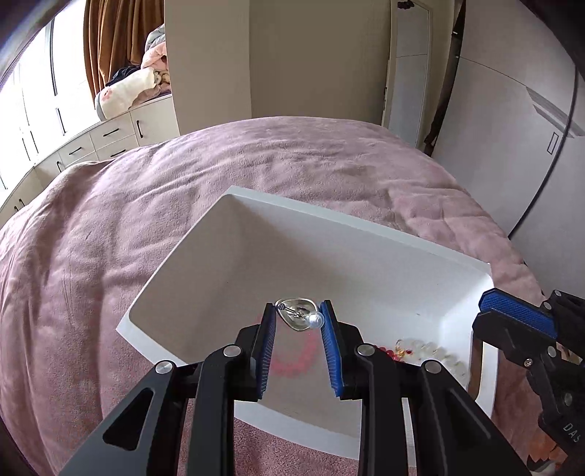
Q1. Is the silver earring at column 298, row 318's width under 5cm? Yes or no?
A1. yes

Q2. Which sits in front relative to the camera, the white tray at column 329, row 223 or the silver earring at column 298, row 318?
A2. Pretty sure it's the silver earring.

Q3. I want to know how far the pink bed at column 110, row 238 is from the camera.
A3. The camera is 28.2cm from the pink bed at column 110, row 238.

